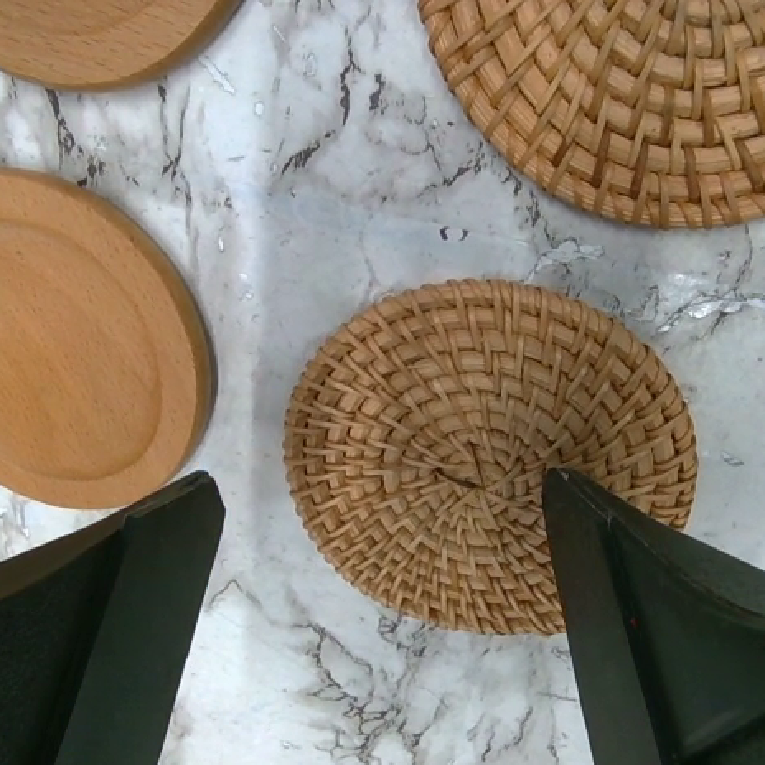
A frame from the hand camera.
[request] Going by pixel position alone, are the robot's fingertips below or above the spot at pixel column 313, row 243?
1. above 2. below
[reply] 2.
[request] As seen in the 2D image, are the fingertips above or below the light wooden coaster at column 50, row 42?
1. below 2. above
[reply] 1.
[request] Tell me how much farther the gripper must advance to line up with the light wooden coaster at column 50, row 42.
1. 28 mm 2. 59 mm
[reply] 2.
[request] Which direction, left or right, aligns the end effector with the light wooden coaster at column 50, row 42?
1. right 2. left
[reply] 2.
